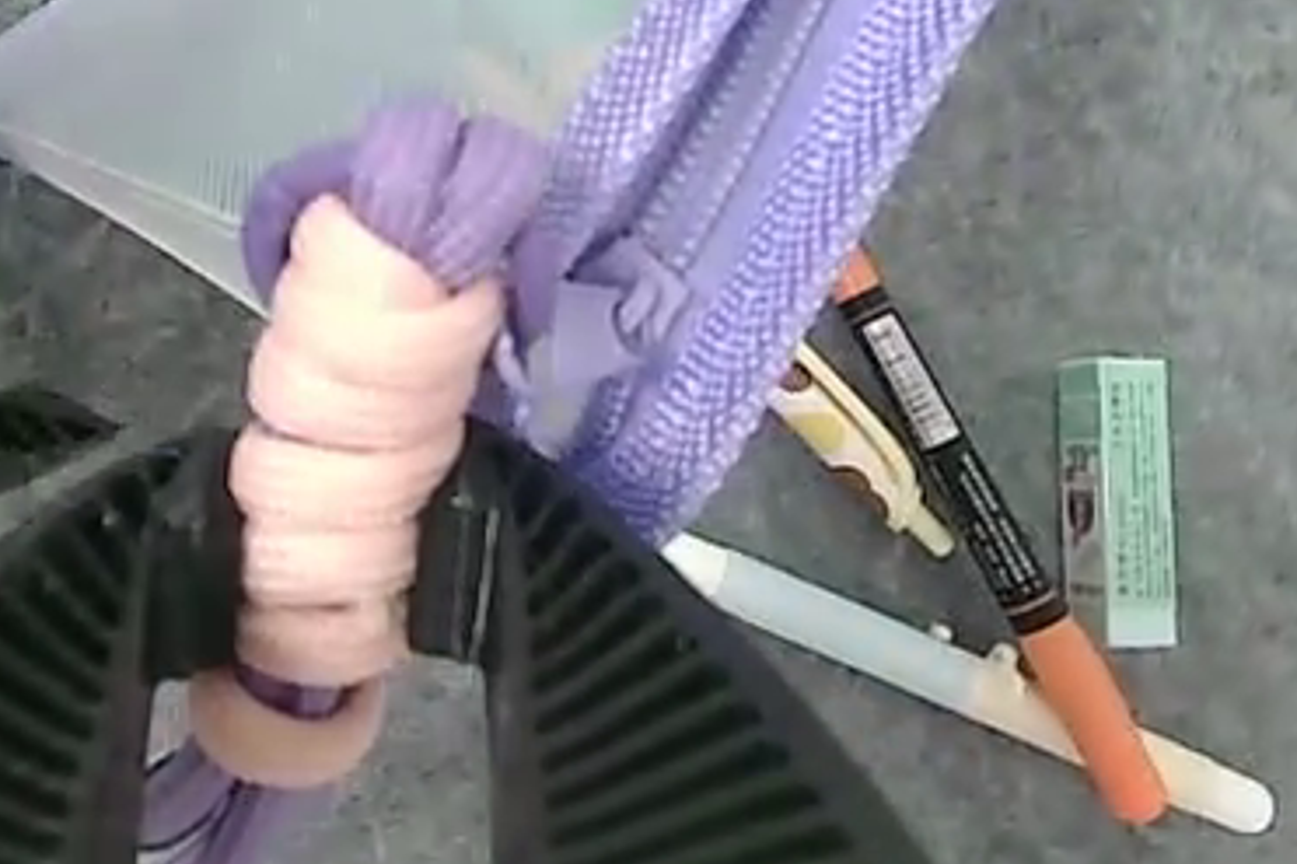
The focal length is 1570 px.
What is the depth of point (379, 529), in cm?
12.2
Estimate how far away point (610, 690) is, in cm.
10.0
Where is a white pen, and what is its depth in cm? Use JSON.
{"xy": [931, 673], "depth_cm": 32.1}
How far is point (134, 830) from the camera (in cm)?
9.9
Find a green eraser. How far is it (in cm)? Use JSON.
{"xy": [1116, 498], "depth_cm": 32.6}
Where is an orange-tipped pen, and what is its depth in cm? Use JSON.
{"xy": [963, 512], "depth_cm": 32.3}
